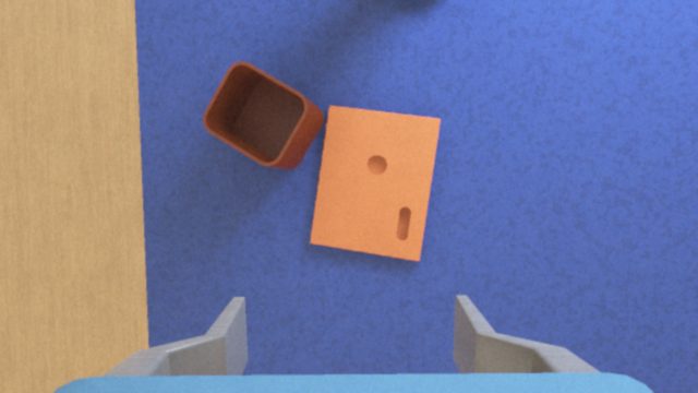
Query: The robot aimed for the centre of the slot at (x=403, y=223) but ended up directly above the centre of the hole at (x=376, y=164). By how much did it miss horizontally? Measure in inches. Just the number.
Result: 2.2
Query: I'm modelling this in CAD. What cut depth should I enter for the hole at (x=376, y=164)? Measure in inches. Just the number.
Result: 0.2
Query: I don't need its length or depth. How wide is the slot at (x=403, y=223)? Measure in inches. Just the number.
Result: 0.4
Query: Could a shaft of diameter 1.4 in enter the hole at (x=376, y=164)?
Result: no
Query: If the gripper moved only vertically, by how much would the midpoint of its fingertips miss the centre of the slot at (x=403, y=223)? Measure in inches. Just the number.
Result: 0.8
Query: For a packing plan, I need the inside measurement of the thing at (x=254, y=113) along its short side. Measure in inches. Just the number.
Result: 2.3
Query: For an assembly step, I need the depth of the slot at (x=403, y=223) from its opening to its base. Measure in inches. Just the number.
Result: 0.3
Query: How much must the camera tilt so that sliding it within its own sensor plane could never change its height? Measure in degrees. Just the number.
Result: 9
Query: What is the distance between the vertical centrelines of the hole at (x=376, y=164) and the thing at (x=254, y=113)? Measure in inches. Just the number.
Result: 4.0
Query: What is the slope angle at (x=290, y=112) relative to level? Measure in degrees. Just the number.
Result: 0
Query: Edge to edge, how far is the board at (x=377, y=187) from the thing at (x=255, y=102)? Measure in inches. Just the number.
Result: 0.2
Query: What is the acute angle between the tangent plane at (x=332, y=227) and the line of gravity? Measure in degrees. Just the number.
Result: 90
